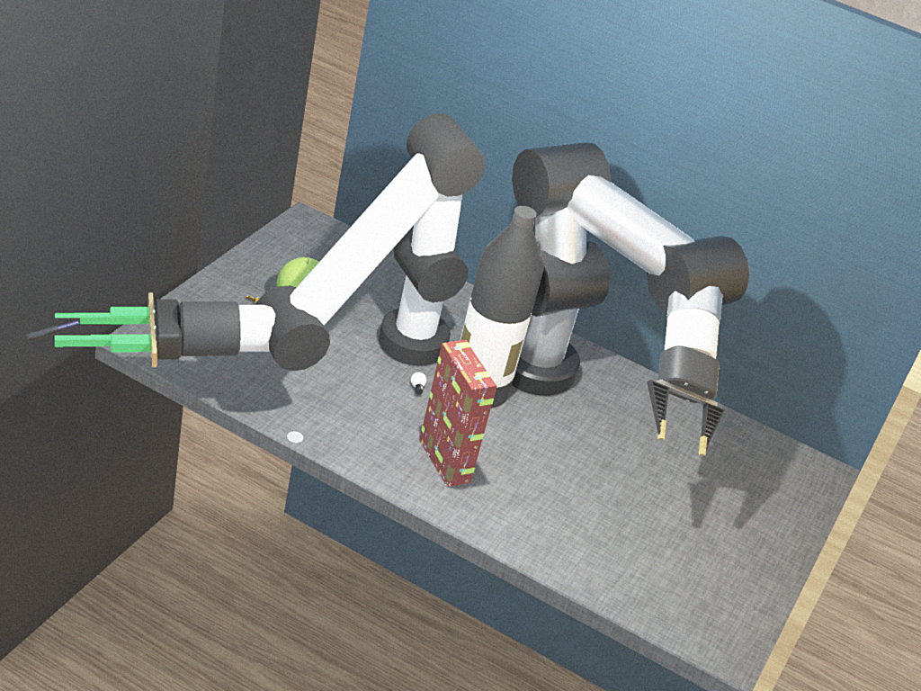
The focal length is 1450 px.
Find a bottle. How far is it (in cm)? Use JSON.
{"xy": [505, 300], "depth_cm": 197.0}
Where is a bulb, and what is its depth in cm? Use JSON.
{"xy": [418, 382], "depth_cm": 207.9}
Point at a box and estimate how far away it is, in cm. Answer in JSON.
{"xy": [457, 412], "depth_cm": 188.6}
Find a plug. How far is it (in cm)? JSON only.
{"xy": [49, 330], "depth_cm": 185.5}
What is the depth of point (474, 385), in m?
1.846
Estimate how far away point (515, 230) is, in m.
1.938
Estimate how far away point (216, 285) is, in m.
2.195
